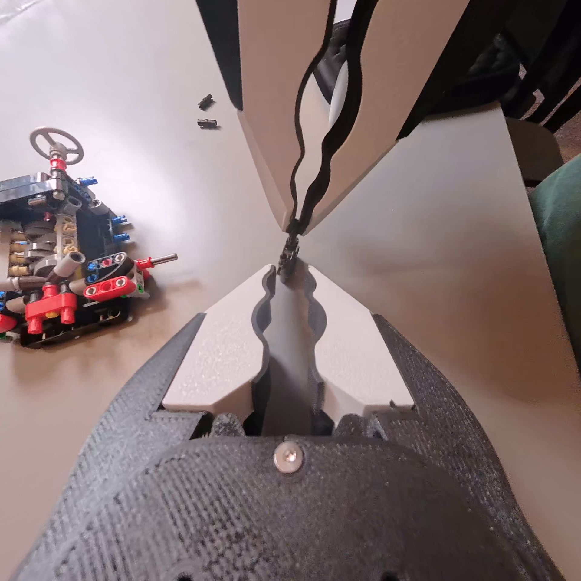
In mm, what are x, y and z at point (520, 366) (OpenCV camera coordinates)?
(138, 46, 147)

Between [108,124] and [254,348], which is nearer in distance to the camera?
[254,348]

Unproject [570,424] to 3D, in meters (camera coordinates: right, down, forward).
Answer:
(0.156, 0.075, 0.136)

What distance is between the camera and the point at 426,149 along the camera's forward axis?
207 millimetres

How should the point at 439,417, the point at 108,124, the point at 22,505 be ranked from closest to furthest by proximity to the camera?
the point at 439,417, the point at 22,505, the point at 108,124

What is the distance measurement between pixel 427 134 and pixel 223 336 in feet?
0.80

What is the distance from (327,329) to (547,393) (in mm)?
153

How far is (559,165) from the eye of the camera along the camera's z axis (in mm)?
295

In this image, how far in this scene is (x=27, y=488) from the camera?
0.12 metres

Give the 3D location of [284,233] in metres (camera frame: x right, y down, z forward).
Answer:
(-0.004, -0.041, 0.178)

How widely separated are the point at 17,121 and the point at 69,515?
1.060 ft

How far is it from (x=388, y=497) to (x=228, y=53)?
0.12 metres

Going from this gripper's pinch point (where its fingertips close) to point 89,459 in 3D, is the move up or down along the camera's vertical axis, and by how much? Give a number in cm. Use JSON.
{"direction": "down", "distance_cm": 5.1}

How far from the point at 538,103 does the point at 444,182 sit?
1.19m

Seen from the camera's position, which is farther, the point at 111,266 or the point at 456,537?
the point at 111,266

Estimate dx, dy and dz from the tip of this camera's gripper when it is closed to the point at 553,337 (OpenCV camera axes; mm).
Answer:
(165, 44, 0)

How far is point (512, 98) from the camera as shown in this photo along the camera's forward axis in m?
0.61

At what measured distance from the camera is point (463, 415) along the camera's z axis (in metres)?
0.06

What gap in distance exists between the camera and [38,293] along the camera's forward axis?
13.5cm

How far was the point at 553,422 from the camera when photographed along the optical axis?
5.37 inches

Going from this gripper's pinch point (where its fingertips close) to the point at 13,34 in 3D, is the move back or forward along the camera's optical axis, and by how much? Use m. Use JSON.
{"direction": "forward", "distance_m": 0.105}

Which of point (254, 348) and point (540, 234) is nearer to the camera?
point (254, 348)

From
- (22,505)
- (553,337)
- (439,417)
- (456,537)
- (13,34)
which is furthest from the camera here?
(13,34)

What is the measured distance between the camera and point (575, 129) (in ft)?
4.23

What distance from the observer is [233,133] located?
0.696 ft

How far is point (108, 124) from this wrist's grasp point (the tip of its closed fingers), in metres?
0.22

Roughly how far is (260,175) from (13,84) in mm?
313
